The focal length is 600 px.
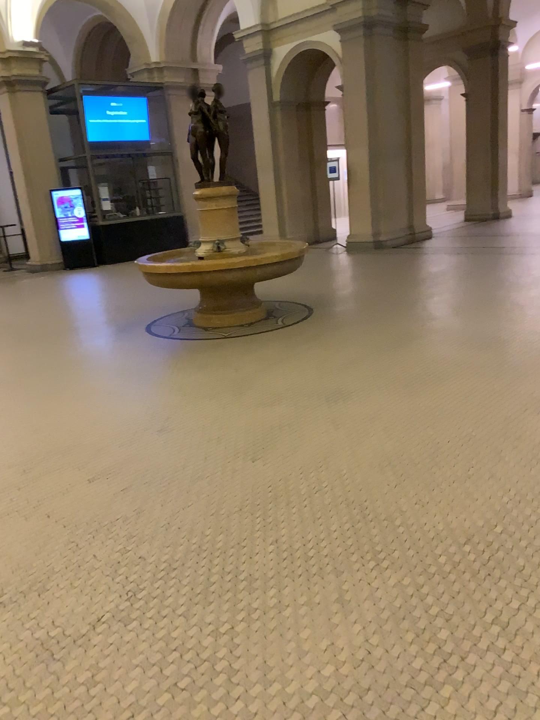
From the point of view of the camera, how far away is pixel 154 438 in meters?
3.74

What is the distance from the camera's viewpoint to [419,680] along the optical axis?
69.8 inches

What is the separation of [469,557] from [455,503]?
400mm

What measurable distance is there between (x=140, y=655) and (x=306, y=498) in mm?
1111

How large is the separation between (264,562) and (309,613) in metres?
0.35

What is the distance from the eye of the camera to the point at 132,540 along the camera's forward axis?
2.64 meters

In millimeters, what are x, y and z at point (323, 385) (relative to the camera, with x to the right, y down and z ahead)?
(405, 246, 4422)

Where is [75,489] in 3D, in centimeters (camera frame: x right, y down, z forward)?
(-102, 73, 317)

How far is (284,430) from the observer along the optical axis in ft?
12.1

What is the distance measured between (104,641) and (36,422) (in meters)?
2.48

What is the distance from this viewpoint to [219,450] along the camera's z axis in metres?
3.49

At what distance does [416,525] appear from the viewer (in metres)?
2.54

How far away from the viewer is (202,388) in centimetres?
459

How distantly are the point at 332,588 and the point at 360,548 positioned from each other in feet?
0.88

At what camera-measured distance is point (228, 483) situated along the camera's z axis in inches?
121

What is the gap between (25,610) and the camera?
226 cm

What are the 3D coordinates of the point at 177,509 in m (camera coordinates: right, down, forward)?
(-0.44, 0.75, 2.87)

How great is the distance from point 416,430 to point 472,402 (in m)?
0.57
